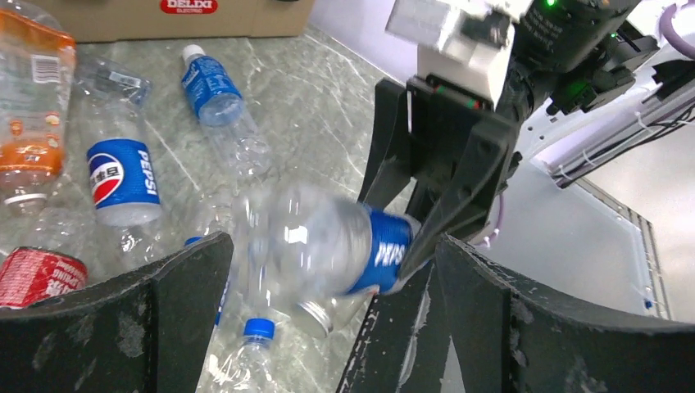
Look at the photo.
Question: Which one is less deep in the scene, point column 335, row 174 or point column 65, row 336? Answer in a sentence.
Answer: It looks like point column 65, row 336 is nearer.

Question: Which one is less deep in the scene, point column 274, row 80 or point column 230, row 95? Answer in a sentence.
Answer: It looks like point column 230, row 95 is nearer.

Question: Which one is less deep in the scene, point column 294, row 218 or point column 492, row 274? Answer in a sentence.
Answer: It looks like point column 492, row 274 is nearer.

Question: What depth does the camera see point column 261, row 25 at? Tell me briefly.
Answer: About 58.5 centimetres.

